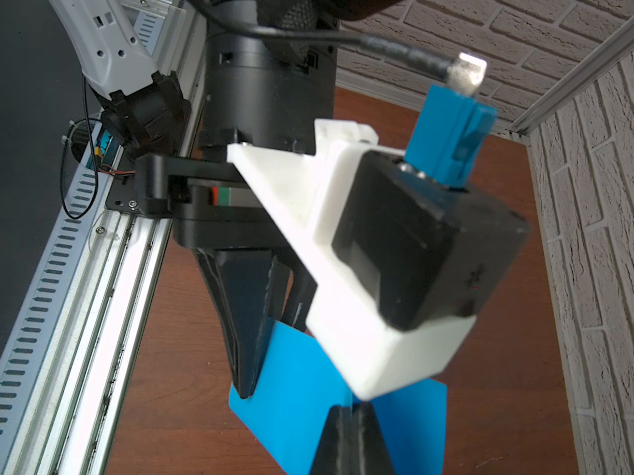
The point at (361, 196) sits 8.0 centimetres from the camera.
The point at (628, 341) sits 48.4 centimetres from the camera.
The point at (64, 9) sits 34.7 centimetres from the camera.
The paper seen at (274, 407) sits 15.6 centimetres from the camera.
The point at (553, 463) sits 49.4 centimetres from the camera.
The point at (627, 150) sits 52.9 centimetres from the camera.
